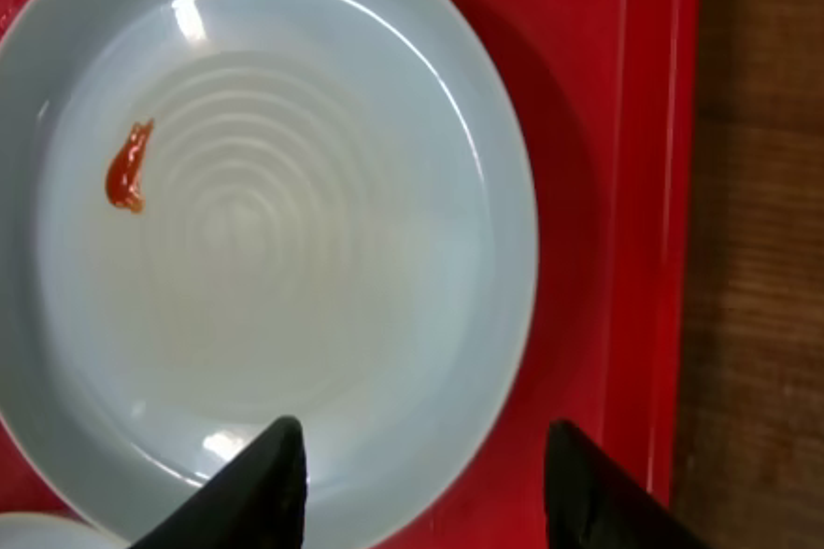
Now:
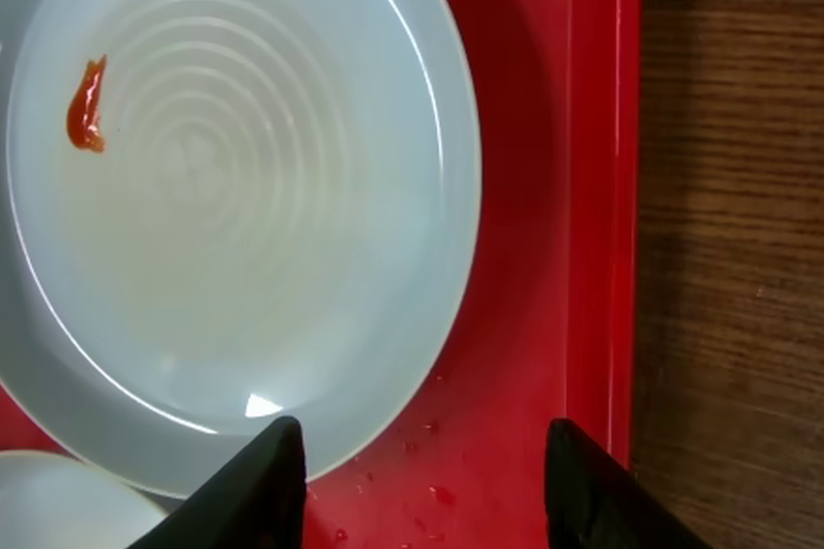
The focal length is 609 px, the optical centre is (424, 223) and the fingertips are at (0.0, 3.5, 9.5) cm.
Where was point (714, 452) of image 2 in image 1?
[744, 545]
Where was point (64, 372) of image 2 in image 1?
[82, 433]
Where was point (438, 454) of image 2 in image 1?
[465, 537]
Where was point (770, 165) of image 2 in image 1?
[800, 271]
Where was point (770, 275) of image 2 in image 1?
[799, 374]
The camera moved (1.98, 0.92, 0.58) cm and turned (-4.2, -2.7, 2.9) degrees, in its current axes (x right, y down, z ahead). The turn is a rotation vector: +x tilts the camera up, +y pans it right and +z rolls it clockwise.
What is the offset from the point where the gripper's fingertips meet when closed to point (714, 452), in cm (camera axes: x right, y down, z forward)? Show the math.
Match in image 1: (744, 545)
Lens distortion: small
Without the rotation = (744, 545) rotated by (4.2, 2.7, -2.9) degrees = (784, 481)
Disparity in x = 784 - 714 = 70 px
Pixels from centre = 784 - 424 = 360 px
Depth = (focal length * move right - pixels from centre * move ahead) / disparity = (609 * 1.98 - 360 * 0.58) / 70 = (1205.82 - 208.8) / 70 = 997.02 / 70 = 14.2 cm
Right of the camera = (x - centre x) * depth / focal length = (714 - 424) * 14.2 / 609 = 6.8 cm
Down from the camera = (y - centre y) * depth / focal length = (452 - 223) * 14.2 / 609 = 5.3 cm
Offset = (right, down, depth) - fingertips = (6.8, 5.3, 14.2) - (0.0, 3.5, 9.5) = (6.8, 1.8, 4.7) cm
Is that point where the fingertips would close? no
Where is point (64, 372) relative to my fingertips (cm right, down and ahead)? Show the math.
Match in image 1: (82, 433)
Lens distortion: small
Without the rotation = (82, 433) rotated by (4.2, 2.7, -2.9) degrees = (135, 395)
Disparity in x = 135 - 64 = 71 px
Pixels from centre = 135 - 424 = -289 px
Depth = (focal length * move right - pixels from centre * move ahead) / disparity = (609 * 1.98 - (-289) * 0.58) / 71 = (1205.82 - (-167.62)) / 71 = 1373.44 / 71 = 19.3 cm
Right of the camera = (x - centre x) * depth / focal length = (64 - 424) * 19.3 / 609 = -11.4 cm
Down from the camera = (y - centre y) * depth / focal length = (372 - 223) * 19.3 / 609 = 4.7 cm
Offset = (right, down, depth) - fingertips = (-11.4, 4.7, 19.3) - (0.0, 3.5, 9.5) = (-11.4, 1.2, 9.8) cm
Is that point where the fingertips would close? no
